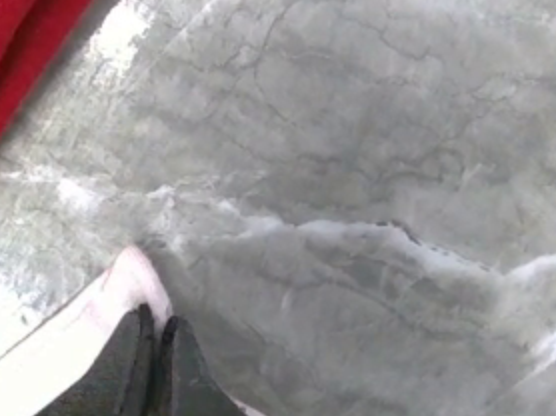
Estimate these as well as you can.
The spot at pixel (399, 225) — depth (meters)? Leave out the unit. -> 0.153
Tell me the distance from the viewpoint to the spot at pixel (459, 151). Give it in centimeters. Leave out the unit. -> 15.1
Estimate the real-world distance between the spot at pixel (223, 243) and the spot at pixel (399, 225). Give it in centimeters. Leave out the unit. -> 3.4
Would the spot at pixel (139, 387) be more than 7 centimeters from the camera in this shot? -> yes
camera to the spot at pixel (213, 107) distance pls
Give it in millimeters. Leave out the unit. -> 146
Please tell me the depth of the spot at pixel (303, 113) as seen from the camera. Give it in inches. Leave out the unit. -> 5.8
